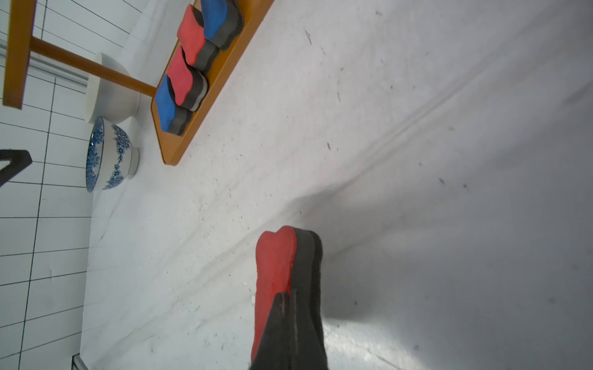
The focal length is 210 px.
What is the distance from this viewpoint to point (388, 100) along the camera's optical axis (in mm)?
121

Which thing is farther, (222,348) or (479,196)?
(222,348)

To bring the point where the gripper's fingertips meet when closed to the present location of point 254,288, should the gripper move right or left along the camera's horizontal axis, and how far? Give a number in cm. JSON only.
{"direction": "left", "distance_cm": 2.8}

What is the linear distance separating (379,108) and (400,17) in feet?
0.167

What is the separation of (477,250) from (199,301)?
0.765 feet

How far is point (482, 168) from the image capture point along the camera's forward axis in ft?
0.305

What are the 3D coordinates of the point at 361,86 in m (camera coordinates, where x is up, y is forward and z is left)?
(0.059, 0.132, -0.046)

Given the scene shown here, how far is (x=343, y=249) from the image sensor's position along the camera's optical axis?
5.04 inches

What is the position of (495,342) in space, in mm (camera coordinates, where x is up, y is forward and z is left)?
(-60, 85, -85)

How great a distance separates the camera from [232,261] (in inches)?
7.50

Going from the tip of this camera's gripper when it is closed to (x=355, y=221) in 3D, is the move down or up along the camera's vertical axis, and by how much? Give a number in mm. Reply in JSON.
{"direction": "up", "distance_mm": 30}

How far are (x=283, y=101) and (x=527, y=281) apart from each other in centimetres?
16.7

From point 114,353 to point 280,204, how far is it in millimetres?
430

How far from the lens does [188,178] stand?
259 millimetres

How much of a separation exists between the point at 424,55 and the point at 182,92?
0.226 meters

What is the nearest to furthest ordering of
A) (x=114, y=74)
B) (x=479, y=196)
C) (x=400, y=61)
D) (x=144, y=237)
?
(x=479, y=196)
(x=400, y=61)
(x=114, y=74)
(x=144, y=237)

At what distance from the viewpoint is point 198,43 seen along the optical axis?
8.44 inches

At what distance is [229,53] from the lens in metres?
0.210

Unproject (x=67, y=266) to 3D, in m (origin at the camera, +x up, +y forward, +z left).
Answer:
(-0.204, 0.553, 0.592)

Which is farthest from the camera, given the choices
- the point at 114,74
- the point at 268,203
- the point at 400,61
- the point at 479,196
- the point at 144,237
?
the point at 144,237

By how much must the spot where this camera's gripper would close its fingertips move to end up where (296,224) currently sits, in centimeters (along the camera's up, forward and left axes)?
(2.4, 5.6, -0.5)

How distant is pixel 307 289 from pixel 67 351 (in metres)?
0.798

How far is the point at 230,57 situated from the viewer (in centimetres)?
21.2

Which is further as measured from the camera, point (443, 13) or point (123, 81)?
point (123, 81)

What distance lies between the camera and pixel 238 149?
0.664 ft

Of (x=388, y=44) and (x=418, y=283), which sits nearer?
(x=418, y=283)

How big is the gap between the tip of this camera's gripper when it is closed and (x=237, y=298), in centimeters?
10.7
